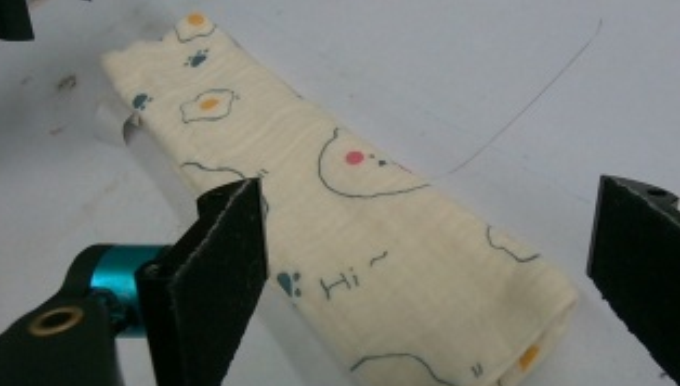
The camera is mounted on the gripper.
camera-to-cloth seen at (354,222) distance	7.1 inches
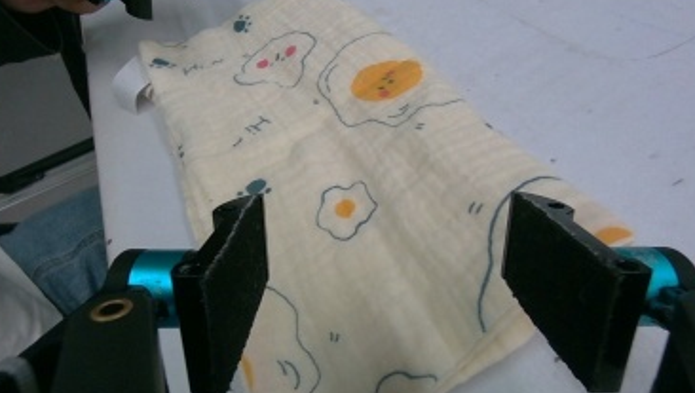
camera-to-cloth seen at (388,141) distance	7.3 inches
